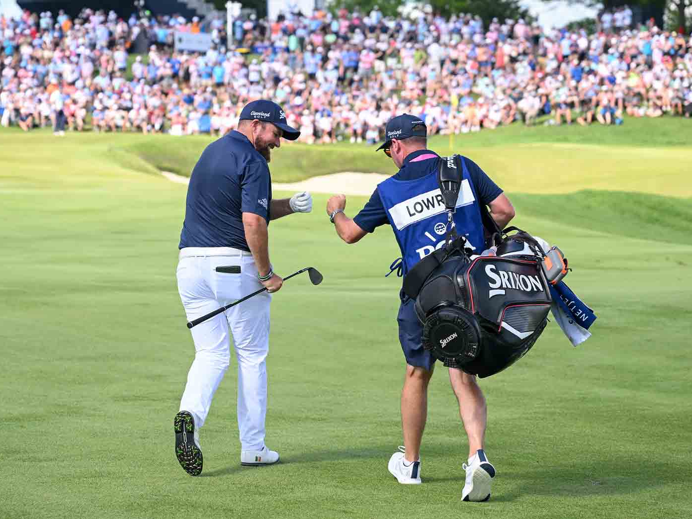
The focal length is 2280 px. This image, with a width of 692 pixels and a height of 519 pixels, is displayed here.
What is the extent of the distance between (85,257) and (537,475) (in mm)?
22554

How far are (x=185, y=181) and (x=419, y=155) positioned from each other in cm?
5848

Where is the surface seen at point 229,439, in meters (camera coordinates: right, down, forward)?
(-0.72, 1.12, 14.23)

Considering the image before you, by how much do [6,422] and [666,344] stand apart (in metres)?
8.81

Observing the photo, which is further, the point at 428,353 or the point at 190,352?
the point at 190,352

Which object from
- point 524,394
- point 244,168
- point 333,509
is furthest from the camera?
point 524,394

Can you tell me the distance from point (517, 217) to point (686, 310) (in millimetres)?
23232

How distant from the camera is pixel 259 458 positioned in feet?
41.6

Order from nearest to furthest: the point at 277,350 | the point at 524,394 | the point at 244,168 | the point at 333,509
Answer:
the point at 333,509
the point at 244,168
the point at 524,394
the point at 277,350

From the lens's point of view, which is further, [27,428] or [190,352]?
[190,352]

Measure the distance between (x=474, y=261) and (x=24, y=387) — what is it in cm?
620

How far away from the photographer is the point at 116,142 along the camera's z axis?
7667 centimetres

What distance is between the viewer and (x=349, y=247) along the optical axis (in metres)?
38.9

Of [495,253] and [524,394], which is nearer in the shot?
[495,253]

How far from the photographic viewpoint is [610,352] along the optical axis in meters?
20.7

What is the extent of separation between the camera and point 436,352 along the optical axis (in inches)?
435

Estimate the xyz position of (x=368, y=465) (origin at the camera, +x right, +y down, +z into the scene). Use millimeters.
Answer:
(127, 1150, 12760)

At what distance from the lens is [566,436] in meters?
14.3

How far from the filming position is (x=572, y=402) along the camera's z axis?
1652cm

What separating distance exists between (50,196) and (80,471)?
124 feet

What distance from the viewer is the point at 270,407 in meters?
15.9

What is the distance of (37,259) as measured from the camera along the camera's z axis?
33329 mm

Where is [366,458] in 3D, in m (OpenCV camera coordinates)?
(0.12, 1.14, 13.07)
